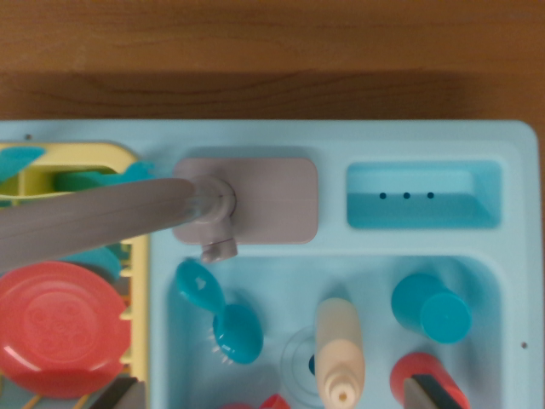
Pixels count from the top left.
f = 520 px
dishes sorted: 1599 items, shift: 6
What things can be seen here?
toy sink, faucet, red plate, yellow rack, cup, bottle
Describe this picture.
A light blue toy sink with a grey faucet sits on a wooden surface, with toy dishes in the basin and a red plate in a yellow rack.
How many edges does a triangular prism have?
nine
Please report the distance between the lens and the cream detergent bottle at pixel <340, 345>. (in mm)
294
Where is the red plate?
It is in the yellow rack, to the left of the basin.
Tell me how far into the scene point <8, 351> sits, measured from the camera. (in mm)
350
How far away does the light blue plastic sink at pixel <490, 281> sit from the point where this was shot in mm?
323
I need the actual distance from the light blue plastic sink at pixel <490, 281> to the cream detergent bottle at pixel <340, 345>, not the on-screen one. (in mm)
105
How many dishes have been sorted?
1599 items
